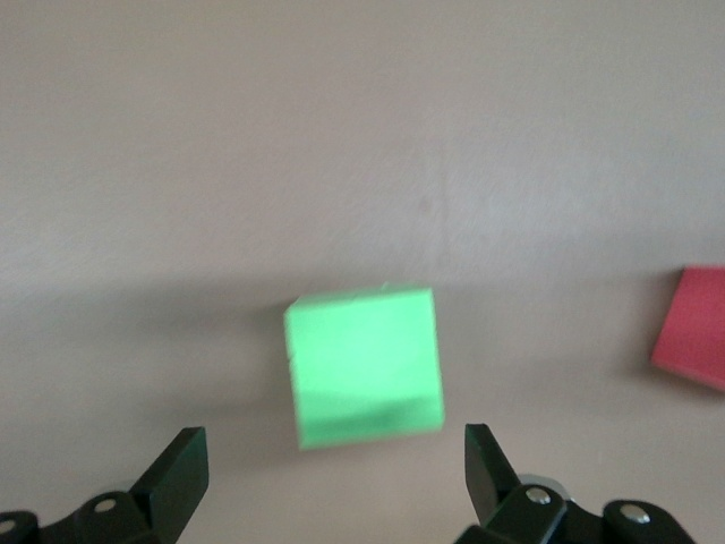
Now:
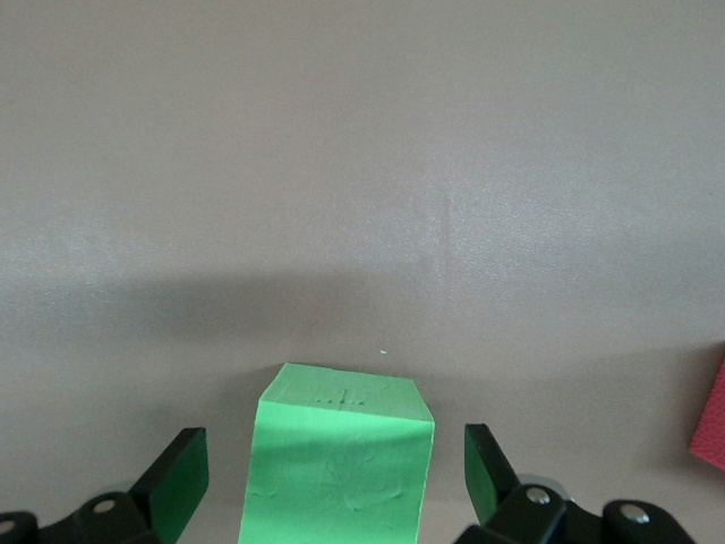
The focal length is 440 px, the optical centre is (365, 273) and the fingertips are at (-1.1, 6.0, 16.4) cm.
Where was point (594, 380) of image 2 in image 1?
[571, 299]
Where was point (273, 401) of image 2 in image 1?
[297, 311]
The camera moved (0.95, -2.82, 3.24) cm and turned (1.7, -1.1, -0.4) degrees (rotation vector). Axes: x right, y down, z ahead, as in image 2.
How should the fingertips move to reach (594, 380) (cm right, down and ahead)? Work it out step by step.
Match in image 1: (571, 299)
Lens distortion: small
Corrected for the turn = (571, 299) rotated by (-1.7, 1.1, 0.4) degrees = (582, 314)
Parallax in y = 314 − 380 = -66 px
Pixels from centre = 314 − 273 = 41 px
Depth = (focal length × move down − pixels from centre × move ahead) / parallax = (440 × (-2.82) − 41 × 3.24) / (-66) = (-1240.8 − 132.84) / (-66) = -1373.64 / (-66) = 20.8 cm
Right of the camera = (x − centre x) × depth / focal length = (594 − 365) × 20.8 / 440 = 10.8 cm
Down from the camera = (y − centre y) × depth / focal length = (380 − 273) × 20.8 / 440 = 5.1 cm
Offset = (right, down, depth) − fingertips = (10.8, 5.1, 20.8) − (-1.1, 6.0, 16.4) = (11.9, -0.9, 4.4) cm
Is that point where the fingertips would close? no
